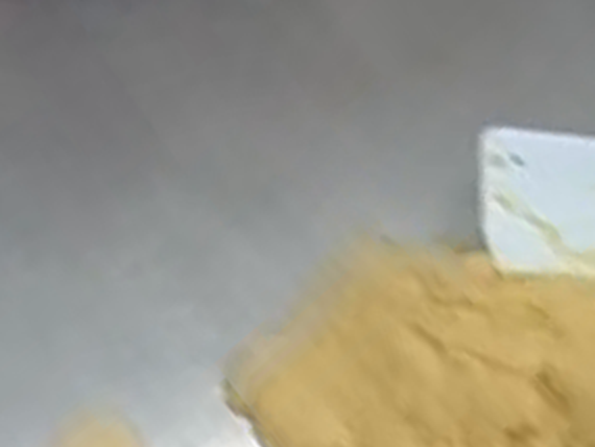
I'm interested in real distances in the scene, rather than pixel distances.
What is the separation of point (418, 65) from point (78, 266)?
208mm

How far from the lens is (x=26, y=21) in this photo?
2.508 ft

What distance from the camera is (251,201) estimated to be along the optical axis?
697mm

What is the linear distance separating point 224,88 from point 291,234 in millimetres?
107

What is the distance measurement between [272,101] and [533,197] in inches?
6.13

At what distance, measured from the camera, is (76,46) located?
756mm

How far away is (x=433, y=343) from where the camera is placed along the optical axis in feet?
1.901

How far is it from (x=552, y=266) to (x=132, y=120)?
0.782 feet

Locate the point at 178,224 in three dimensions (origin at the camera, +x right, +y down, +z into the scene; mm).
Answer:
(-58, 0, 691)

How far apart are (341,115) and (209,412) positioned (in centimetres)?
18.5

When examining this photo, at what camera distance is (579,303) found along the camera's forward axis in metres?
0.597

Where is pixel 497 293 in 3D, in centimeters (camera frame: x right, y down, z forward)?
(8.5, 2.9, 60.0)

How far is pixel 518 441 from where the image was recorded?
560mm

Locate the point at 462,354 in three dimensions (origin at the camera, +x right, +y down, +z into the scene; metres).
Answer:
(0.067, 0.053, 0.578)

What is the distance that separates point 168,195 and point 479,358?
199mm

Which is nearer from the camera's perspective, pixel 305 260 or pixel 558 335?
pixel 558 335

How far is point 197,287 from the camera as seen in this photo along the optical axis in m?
0.664

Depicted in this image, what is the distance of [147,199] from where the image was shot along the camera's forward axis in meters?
0.701

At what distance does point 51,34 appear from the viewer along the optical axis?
0.759m
